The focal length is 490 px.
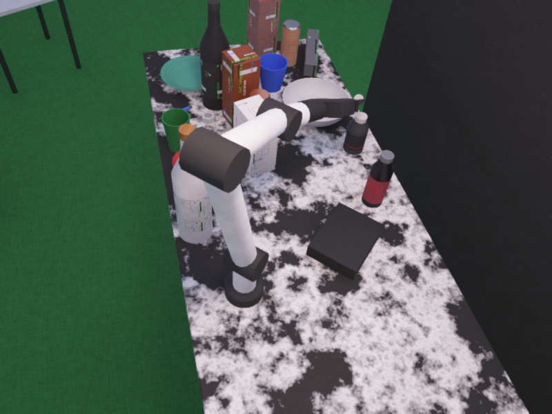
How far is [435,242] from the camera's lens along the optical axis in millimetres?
1605

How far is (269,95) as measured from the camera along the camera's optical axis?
4.023 feet

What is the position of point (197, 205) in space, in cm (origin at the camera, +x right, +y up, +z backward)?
(-15.8, 0.2, -99.2)

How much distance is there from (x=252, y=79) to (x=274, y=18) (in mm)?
306

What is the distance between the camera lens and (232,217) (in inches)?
28.12

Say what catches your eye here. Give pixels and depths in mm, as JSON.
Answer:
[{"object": "can", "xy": [290, 41], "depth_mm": 1458}, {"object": "cup", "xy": [172, 131], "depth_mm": 1193}, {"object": "box", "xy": [238, 77], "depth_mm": 1208}, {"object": "bottle", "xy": [191, 200], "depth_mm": 975}]

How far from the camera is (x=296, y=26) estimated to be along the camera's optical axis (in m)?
1.436

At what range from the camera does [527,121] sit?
1.130 metres

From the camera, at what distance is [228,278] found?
3.278ft

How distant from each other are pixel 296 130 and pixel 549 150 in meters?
0.586

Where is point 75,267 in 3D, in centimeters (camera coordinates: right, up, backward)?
(-83.5, -25.1, -205.1)

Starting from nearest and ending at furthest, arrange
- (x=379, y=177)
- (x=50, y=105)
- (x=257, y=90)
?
(x=379, y=177)
(x=257, y=90)
(x=50, y=105)

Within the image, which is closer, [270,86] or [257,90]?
[257,90]

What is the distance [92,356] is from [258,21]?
1.317 m

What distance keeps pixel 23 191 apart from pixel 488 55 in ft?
6.635

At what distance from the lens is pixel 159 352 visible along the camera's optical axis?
1847 mm

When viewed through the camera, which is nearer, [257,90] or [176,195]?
[176,195]

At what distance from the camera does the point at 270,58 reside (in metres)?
1.431
